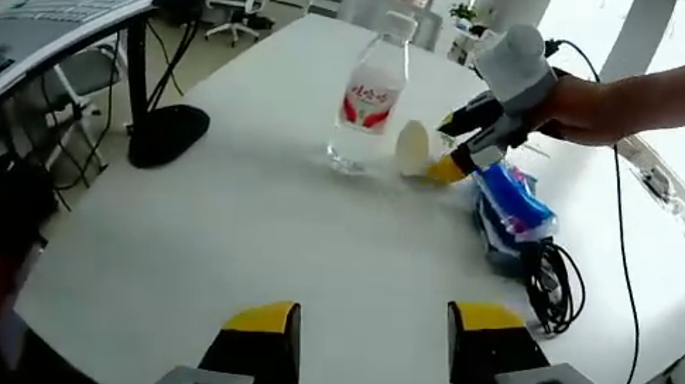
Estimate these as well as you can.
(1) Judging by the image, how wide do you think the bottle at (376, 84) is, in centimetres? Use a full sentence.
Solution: Measured across, the bottle at (376, 84) comes to 4.9 cm.
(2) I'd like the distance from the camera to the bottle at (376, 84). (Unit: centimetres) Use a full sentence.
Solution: From where the picture was taken, the bottle at (376, 84) is about 26.4 cm away.
